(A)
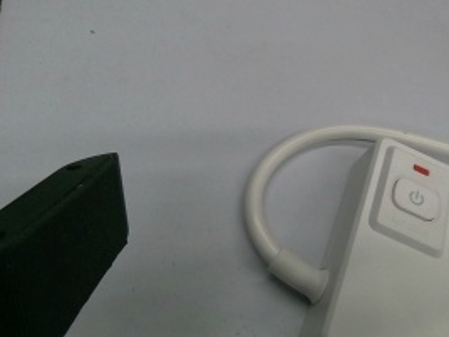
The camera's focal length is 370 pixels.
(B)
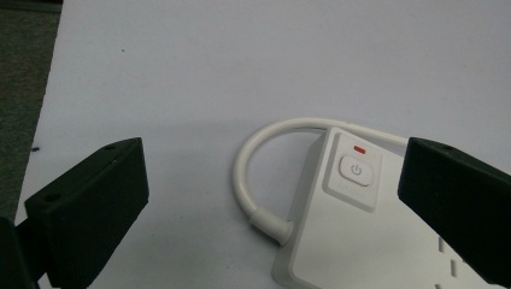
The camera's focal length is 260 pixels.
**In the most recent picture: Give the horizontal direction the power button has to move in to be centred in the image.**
left

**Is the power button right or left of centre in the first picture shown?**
right

